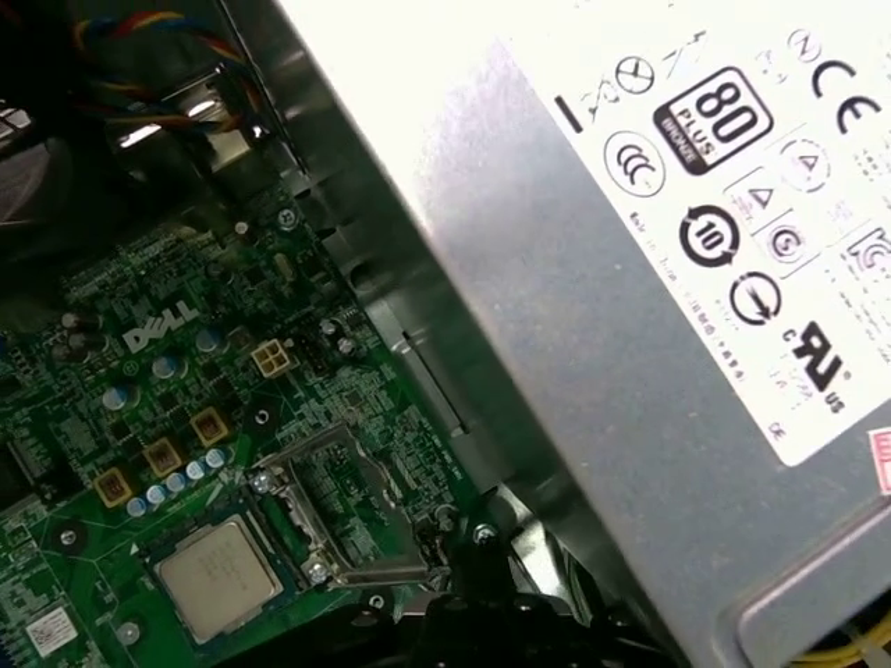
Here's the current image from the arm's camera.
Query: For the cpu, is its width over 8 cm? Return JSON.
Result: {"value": false}
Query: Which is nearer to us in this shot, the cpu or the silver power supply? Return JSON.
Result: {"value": "silver power supply"}
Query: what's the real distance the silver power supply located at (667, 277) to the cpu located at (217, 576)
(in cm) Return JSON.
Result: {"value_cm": 18.0}
